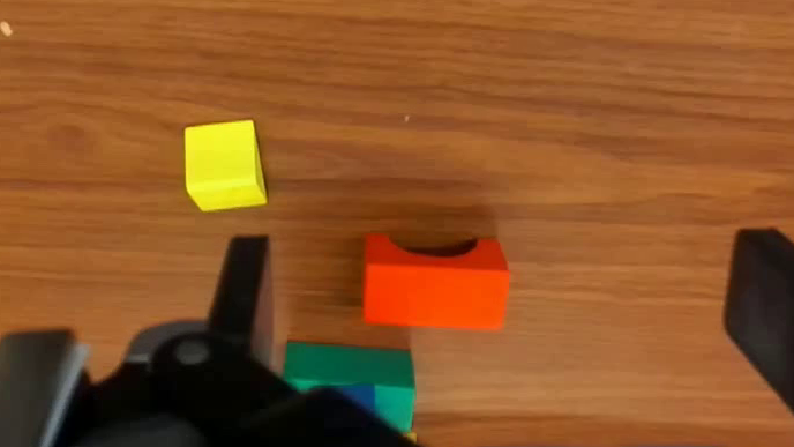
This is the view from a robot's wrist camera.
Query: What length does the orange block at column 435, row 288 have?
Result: Around 5.8 cm
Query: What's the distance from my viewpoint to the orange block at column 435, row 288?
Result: Around 34.5 cm
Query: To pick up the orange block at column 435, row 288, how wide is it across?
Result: Around 3.1 cm
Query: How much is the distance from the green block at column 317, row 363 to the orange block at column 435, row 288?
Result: Around 7.3 cm
